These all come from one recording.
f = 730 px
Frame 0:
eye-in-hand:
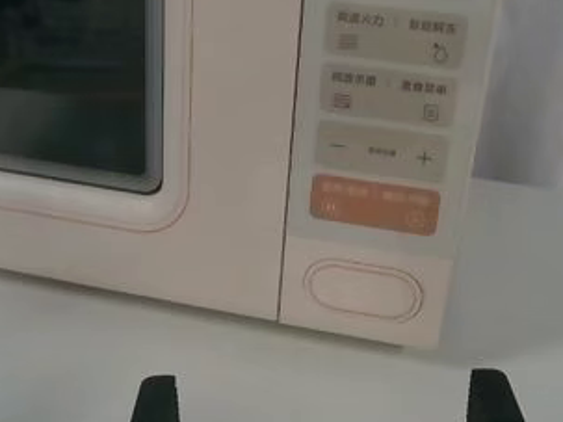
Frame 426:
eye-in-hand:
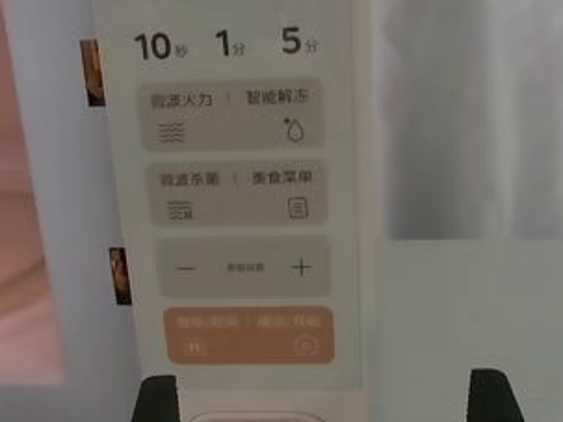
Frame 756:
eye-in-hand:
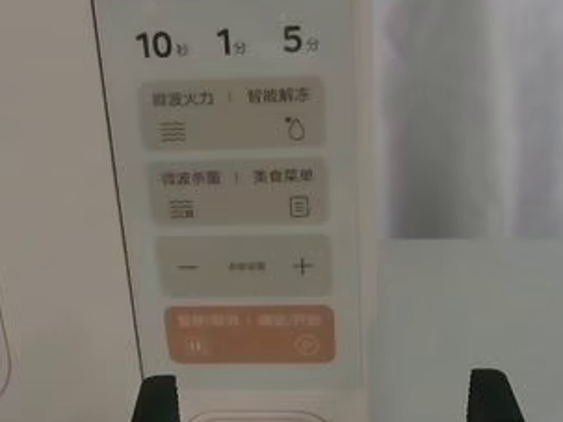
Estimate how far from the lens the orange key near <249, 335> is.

10.2 inches

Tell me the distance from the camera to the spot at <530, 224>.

23.7 inches

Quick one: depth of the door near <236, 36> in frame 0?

12.5 inches

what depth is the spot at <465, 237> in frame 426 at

24.1 inches

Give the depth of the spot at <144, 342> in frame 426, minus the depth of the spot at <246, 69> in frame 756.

1.6 inches

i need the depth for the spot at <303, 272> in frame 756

9.8 inches

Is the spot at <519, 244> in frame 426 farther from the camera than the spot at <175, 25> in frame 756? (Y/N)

Y

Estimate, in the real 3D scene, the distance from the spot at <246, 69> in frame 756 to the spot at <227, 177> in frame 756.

1.4 inches

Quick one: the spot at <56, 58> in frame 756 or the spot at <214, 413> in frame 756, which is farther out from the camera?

the spot at <214, 413> in frame 756

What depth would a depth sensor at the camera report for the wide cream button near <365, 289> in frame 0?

14.2 inches

